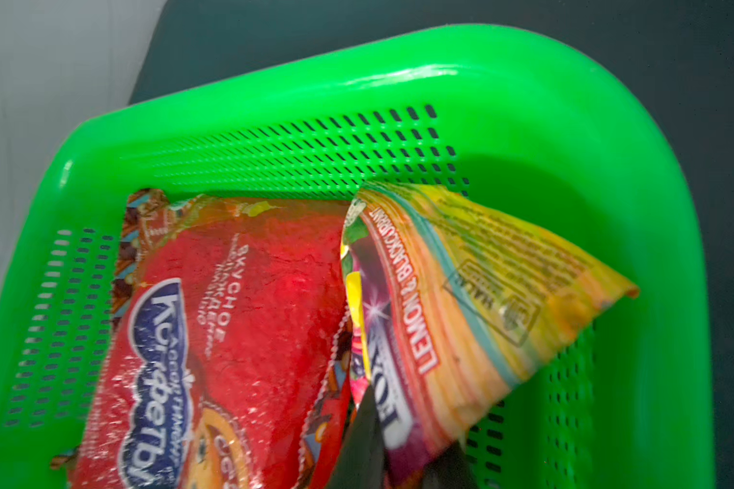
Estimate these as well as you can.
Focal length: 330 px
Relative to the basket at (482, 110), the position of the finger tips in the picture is lower.
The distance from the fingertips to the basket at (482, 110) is 3.6 inches.
